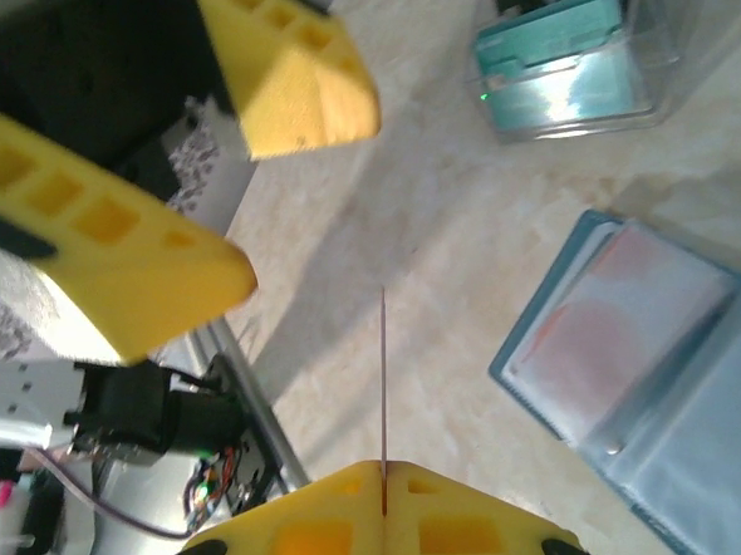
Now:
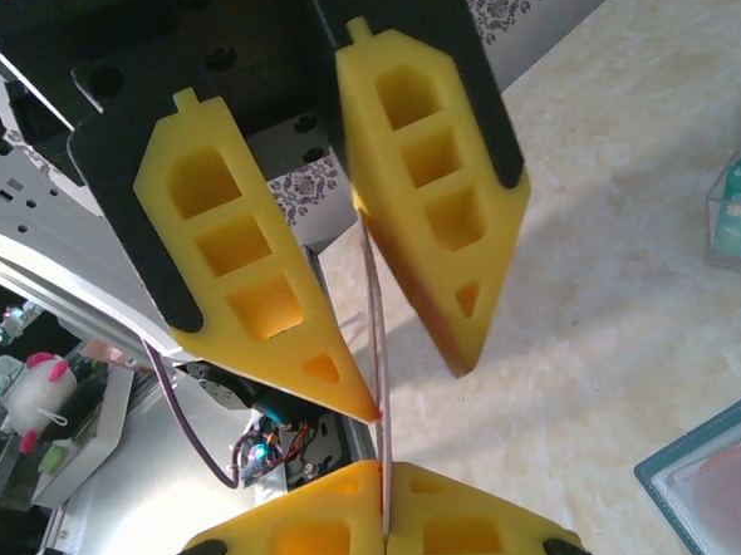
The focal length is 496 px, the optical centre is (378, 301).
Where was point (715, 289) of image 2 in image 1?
[512, 166]
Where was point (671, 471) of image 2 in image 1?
[513, 358]
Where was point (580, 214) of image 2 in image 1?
[395, 142]
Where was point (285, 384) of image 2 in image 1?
moved
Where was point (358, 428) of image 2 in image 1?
[274, 432]
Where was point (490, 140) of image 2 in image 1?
moved
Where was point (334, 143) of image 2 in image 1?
moved
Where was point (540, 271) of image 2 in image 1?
[377, 213]
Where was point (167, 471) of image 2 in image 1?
[141, 544]
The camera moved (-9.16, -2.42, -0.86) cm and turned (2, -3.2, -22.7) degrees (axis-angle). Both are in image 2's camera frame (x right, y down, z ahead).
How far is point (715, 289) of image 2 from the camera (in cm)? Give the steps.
In image 1: (512, 166)
Lens distortion: small
Without the rotation = (512, 166) rotated by (-2, 3.2, 22.7) degrees = (580, 250)
Disparity in x = 580 - 715 = -135 px
Pixels from centre = 580 - 378 = 202 px
Depth = (focal length × move right - pixels from centre × move ahead) / disparity = (496 × (-9.16) - 202 × (-0.86)) / (-135) = (-4543.36 - (-173.72)) / (-135) = -4369.64 / (-135) = 32.4 cm
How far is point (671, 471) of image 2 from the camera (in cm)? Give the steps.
In image 1: (513, 358)
Lens distortion: small
Without the rotation = (513, 358) rotated by (-2, 3.2, 22.7) degrees = (507, 431)
Disparity in x = 507 - 671 = -164 px
Pixels from centre = 507 - 378 = 129 px
Depth = (focal length × move right - pixels from centre × move ahead) / disparity = (496 × (-9.16) - 129 × (-0.86)) / (-164) = (-4543.36 - (-110.94)) / (-164) = -4432.42 / (-164) = 27.0 cm
